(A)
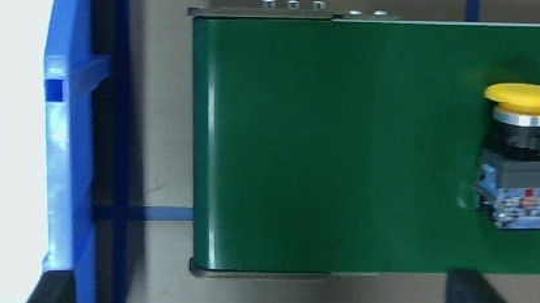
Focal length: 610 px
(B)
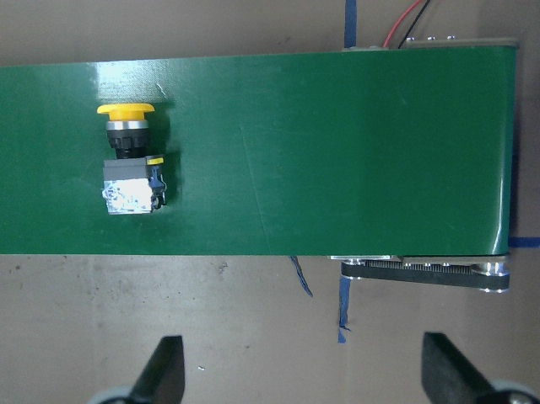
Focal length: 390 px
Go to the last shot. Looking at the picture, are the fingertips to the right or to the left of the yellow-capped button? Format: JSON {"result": "right"}
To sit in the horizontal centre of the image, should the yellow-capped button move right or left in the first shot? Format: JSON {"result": "left"}
